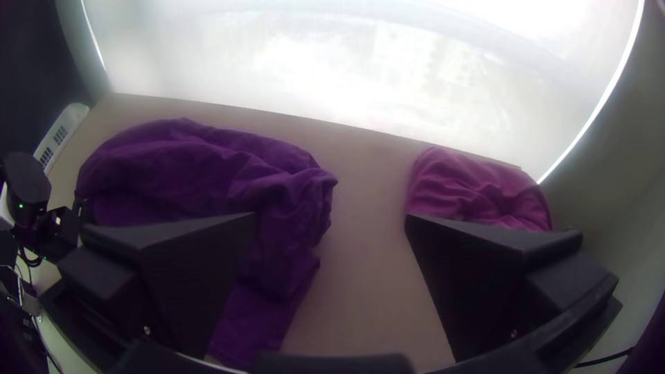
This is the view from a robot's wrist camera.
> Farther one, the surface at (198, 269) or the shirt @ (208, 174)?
The shirt @ (208, 174)
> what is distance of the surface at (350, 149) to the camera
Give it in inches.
About 15.3 in
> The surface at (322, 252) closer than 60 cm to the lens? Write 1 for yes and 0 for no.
1
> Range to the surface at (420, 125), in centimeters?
About 63.5 cm
